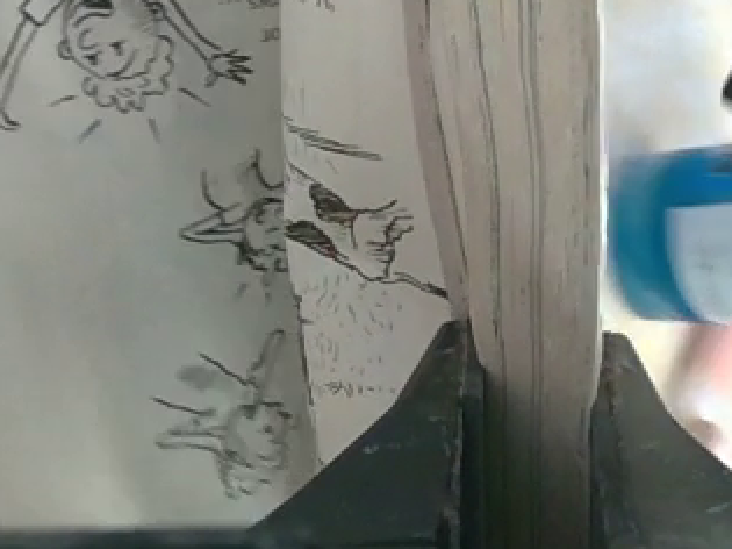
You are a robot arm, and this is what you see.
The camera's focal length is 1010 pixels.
[request] How far does the camera sit from the blue-capped jar at x=723, y=233? I need it in centimetres. Return JSON.
[reply] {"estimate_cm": 31.9}
[request] Tell me the distance between the camera and the surface at x=24, y=233. I need it in centimetres. Return JSON.
[reply] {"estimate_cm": 20.9}
[request] Looking at this photo, is the surface at x=82, y=354 or the surface at x=547, y=298 farther from where the picture was taken? Return JSON.
[reply] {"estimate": "surface at x=82, y=354"}
[request] How far into the scene is the surface at x=586, y=452, counting from the camera? I need it in centimetres. Return JSON.
[reply] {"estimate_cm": 11.2}
[request] Distance of the surface at x=47, y=136 from the lens? I need it in centimetres. Return JSON.
[reply] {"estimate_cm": 21.1}
